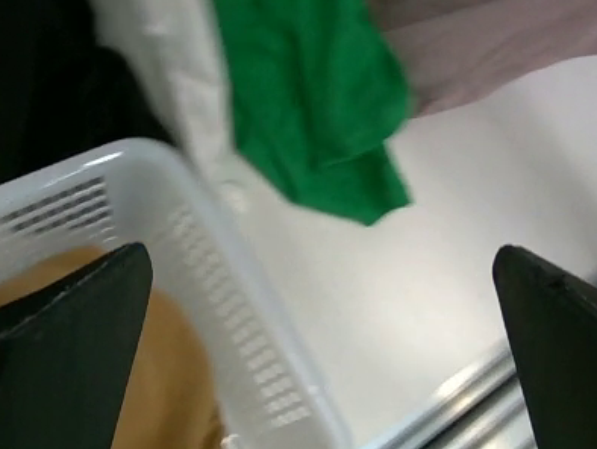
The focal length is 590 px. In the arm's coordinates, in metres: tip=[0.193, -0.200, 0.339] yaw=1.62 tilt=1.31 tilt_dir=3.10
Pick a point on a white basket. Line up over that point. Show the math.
White basket: at (121, 193)
Where the gripper would land: (193, 381)
Gap right in the image ≈ -0.064 m
Gap up in the image ≈ 0.118 m
Image right, in the arm's axes = (cos(yaw), sin(yaw)) = (cos(1.62), sin(1.62)) = (-0.049, 0.999)
Image up, in the arm's axes = (-sin(yaw), cos(yaw)) = (-0.999, -0.049)
Move = gap right × image right + gap up × image up = -0.064 × (-0.049, 0.999) + 0.118 × (-0.999, -0.049) = (-0.115, -0.070) m
Target = tip + move = (0.193, -0.200) + (-0.115, -0.070) = (0.078, -0.270) m
Distance to move = √((-0.115)² + (-0.070)²) = 0.135 m
Lined up to begin with (within 0.02 m)? 0.135 ≥ 0.02, so no
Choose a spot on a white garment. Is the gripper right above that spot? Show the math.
White garment: at (199, 94)
Where the gripper would land: (193, 381)
Gap right in the image ≈ -0.021 m
Gap up in the image ≈ 0.195 m
Image right, in the arm's axes = (cos(yaw), sin(yaw)) = (cos(1.62), sin(1.62)) = (-0.049, 0.999)
Image up, in the arm's axes = (-sin(yaw), cos(yaw)) = (-0.999, -0.049)
Move = gap right × image right + gap up × image up = -0.021 × (-0.049, 0.999) + 0.195 × (-0.999, -0.049) = (-0.194, -0.031) m
Target = tip + move = (0.193, -0.200) + (-0.194, -0.031) = (-0.001, -0.231) m
Distance to move = √((-0.194)² + (-0.031)²) = 0.196 m
Lined up (within 0.02 m)? 0.196 ≥ 0.02, so no
